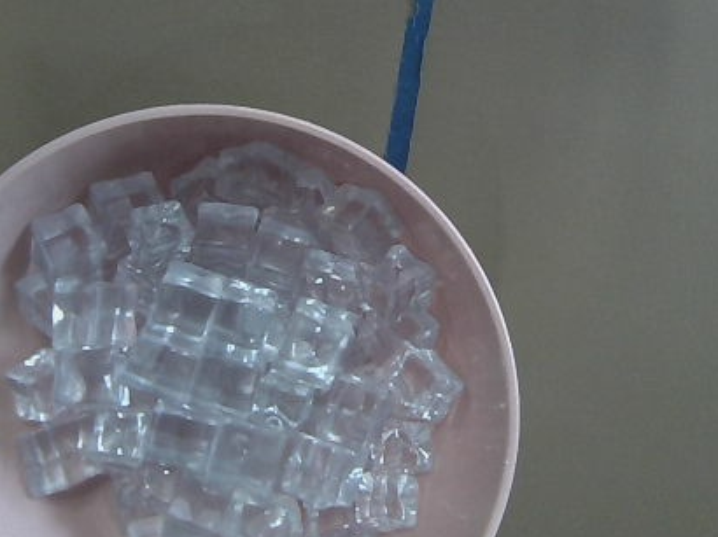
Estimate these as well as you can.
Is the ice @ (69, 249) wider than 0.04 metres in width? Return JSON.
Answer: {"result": false}
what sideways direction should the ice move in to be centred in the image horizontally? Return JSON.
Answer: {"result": "right"}
